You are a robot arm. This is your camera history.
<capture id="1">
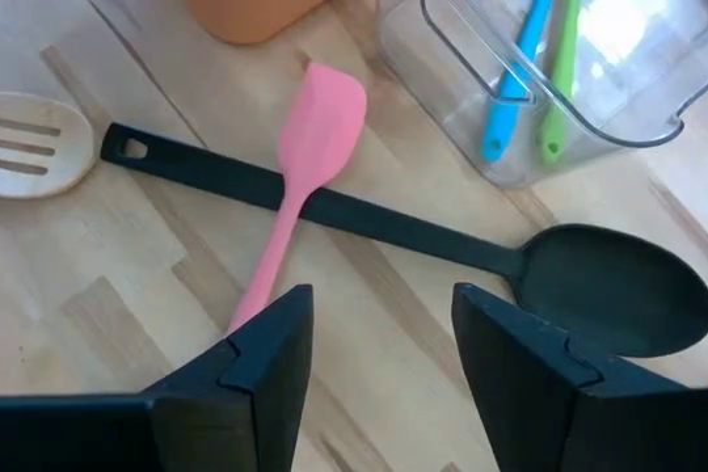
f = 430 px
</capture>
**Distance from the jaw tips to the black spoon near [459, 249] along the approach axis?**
12.9 cm

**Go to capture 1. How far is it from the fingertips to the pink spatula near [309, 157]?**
13.6 cm

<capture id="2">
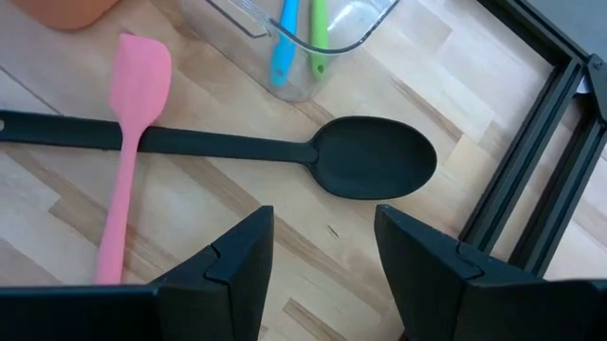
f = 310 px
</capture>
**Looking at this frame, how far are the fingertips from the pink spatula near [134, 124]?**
17.7 cm

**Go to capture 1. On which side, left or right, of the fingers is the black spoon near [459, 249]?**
Right

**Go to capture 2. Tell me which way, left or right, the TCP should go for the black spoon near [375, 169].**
Right

